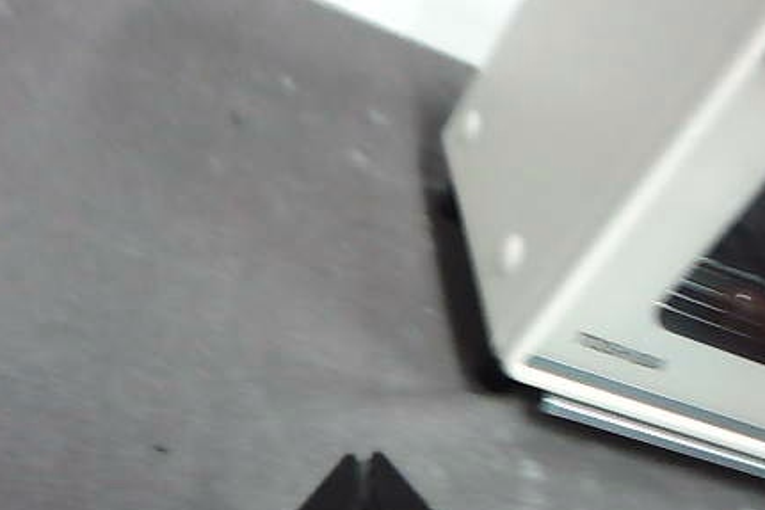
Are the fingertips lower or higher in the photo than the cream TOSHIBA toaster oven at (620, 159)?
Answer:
The fingertips are lower in the photo.
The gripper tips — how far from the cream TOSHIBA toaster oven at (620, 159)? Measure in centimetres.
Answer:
My estimate: 20.1 centimetres.
